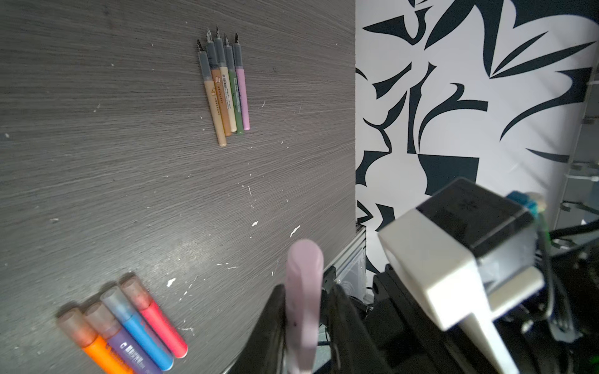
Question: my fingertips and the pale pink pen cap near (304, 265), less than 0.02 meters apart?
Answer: No

